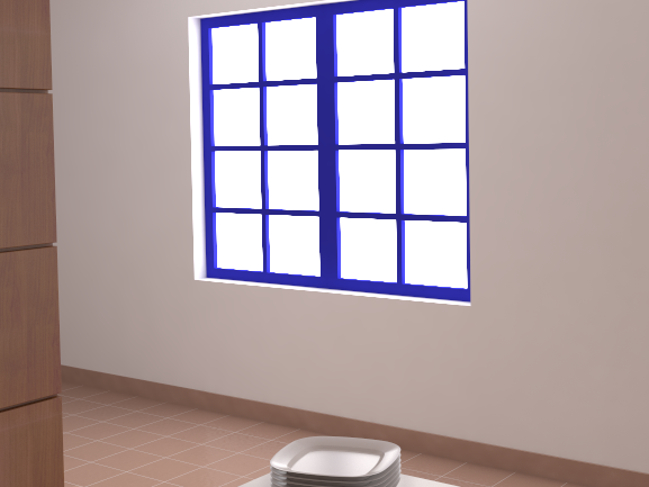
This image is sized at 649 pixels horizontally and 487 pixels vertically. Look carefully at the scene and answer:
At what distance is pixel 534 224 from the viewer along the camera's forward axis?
425 cm

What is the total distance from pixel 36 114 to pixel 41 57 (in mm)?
146

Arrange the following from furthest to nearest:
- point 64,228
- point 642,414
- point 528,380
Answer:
point 64,228 > point 528,380 > point 642,414

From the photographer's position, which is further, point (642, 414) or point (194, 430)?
point (194, 430)

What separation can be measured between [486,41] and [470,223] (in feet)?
2.64

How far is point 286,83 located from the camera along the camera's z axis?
16.8ft

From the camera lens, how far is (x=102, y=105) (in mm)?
5833

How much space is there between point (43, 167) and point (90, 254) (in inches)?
138

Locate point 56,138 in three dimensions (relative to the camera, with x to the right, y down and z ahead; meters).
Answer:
(-1.64, -0.64, 6.11)

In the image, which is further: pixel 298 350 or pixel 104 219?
pixel 104 219

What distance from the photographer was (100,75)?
19.1ft

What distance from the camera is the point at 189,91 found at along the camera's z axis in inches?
213

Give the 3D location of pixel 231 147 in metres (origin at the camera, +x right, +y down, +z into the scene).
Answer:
(-0.50, -0.52, 5.39)

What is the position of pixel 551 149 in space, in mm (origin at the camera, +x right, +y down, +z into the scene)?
(955, -397, 4162)

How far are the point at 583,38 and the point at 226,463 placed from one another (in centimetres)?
244

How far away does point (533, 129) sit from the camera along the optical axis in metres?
4.20

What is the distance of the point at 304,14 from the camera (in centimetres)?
500

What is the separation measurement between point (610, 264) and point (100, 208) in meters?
3.12

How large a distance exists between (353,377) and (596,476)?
4.15ft

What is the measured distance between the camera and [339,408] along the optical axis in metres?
4.98

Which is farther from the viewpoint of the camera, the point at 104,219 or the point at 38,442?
the point at 104,219

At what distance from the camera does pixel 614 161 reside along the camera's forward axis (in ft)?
13.1

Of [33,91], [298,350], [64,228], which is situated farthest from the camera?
[64,228]
